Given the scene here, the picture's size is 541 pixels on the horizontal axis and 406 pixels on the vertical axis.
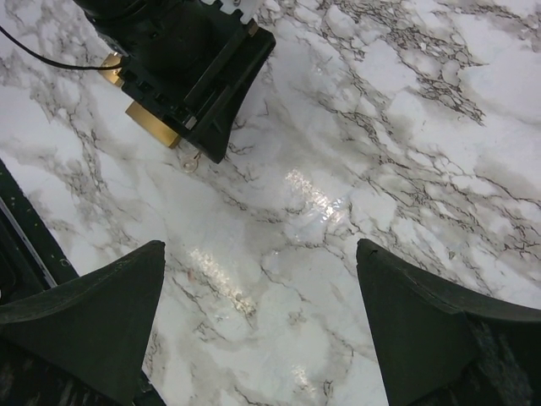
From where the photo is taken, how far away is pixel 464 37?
304 mm

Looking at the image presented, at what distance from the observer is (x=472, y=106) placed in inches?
11.50

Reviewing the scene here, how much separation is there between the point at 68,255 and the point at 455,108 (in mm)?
402

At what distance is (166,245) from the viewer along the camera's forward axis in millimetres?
322

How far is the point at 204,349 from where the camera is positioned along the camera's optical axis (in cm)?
29.9

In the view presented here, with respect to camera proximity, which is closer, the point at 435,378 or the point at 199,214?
the point at 435,378

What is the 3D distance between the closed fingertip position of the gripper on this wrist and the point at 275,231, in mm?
157

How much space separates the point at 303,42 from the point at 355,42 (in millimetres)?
51

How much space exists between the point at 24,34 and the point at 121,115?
0.184 metres

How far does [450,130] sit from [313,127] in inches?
4.78

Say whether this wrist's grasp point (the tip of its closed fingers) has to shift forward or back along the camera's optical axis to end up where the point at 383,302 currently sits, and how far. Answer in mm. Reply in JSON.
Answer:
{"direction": "back", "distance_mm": 36}

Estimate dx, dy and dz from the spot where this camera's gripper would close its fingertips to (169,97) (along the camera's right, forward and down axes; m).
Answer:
(-0.065, 0.079, -0.094)

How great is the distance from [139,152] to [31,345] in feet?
0.997

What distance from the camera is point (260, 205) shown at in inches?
12.29

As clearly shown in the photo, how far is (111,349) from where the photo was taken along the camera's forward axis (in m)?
0.100

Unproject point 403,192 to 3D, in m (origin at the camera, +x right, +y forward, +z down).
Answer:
(0.115, 0.291, -0.011)

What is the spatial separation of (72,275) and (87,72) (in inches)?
8.93

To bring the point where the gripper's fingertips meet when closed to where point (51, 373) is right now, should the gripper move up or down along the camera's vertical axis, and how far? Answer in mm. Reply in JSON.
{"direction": "down", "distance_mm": 18}

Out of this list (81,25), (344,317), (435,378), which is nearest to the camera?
(435,378)

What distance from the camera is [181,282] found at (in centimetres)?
31.4

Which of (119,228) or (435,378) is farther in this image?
(119,228)

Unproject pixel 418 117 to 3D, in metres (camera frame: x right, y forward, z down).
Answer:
(0.132, 0.299, -0.080)

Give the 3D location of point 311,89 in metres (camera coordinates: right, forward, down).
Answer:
(0.038, 0.322, -0.112)

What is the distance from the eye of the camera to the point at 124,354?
10.8 centimetres

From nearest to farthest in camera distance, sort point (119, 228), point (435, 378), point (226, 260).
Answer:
1. point (435, 378)
2. point (226, 260)
3. point (119, 228)

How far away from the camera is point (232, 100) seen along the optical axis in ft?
0.873

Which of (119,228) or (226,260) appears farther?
(119,228)
